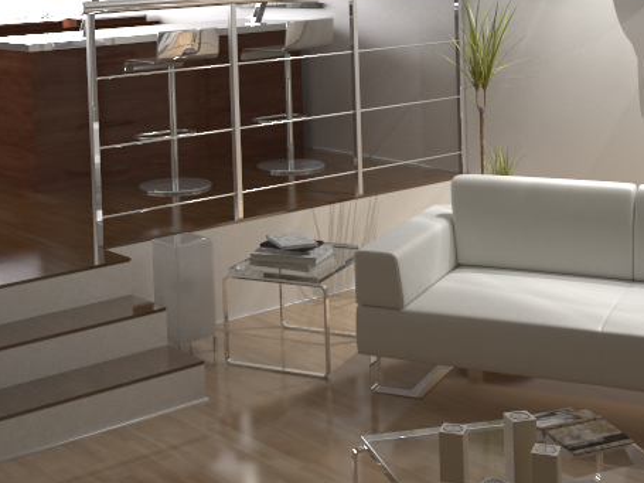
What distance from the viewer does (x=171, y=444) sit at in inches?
177

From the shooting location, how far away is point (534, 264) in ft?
16.6

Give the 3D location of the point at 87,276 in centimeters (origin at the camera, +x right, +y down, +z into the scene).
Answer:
(-94, 14, 503)

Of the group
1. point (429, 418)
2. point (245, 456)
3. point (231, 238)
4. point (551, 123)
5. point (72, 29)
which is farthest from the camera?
point (72, 29)

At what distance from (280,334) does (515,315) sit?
4.60ft

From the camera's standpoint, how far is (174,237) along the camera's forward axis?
5377 mm

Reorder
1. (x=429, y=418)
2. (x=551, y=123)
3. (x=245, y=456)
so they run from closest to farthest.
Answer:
(x=245, y=456), (x=429, y=418), (x=551, y=123)

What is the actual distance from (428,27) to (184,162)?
5.19 ft

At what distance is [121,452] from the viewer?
14.5ft

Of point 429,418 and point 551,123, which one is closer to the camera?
point 429,418

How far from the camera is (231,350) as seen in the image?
5.44 meters

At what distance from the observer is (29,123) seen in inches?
255

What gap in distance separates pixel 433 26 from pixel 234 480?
334 centimetres

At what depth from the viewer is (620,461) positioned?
145 inches

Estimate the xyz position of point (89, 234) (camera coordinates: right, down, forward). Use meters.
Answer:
(-1.04, -0.03, 5.58)

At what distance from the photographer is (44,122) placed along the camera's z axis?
6.47 metres

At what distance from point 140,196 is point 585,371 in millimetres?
2741

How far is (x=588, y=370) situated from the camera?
4428mm

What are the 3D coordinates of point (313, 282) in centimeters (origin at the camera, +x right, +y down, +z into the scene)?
(-4, 15, 502)

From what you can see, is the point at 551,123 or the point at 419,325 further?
the point at 551,123

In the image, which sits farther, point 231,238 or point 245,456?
point 231,238

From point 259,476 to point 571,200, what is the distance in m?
1.68

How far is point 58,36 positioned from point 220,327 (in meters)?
2.15
